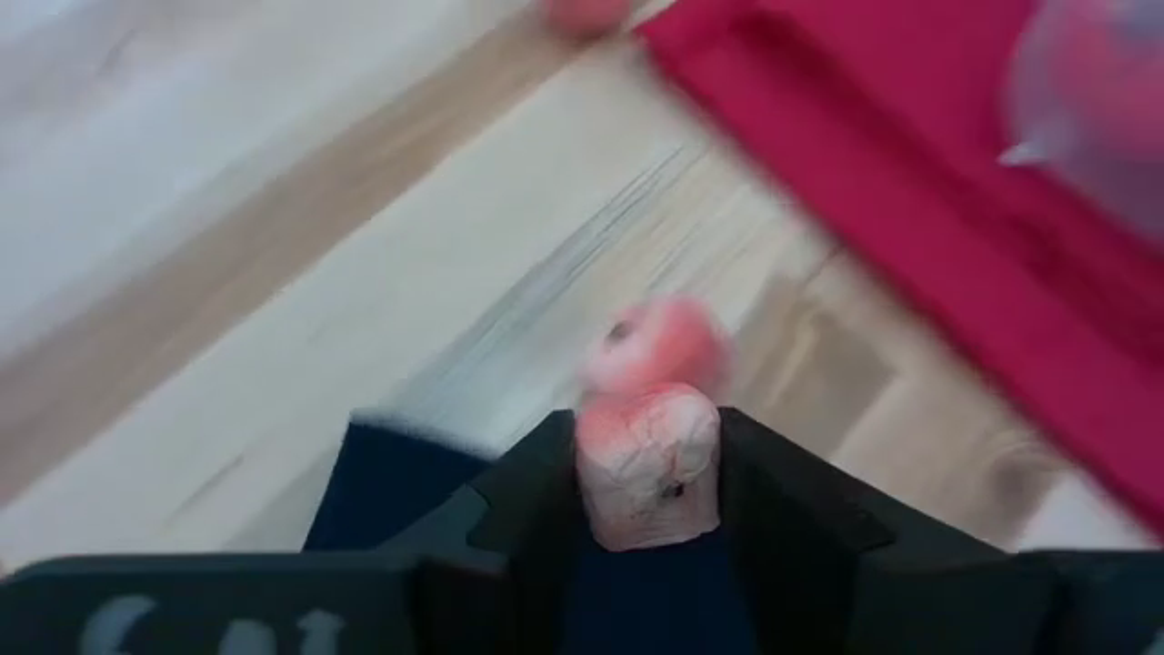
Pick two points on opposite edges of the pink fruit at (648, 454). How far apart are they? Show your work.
True span ≈ 2.5 cm
Opposite edges: (639, 396), (664, 543)
Span in the image = sqrt((664 - 639)^2 + (543 - 396)^2) = 149 px
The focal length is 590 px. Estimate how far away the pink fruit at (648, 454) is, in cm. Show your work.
Depth = focal length * true span / span in the image = 590 * 2.5 / 149 = 9.9 cm
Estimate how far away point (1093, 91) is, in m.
0.140
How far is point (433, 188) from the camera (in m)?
0.168
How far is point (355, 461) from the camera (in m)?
0.140
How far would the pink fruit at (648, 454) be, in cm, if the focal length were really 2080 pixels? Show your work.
Depth = focal length * true span / span in the image = 2080 * 2.5 / 149 = 34.9 cm
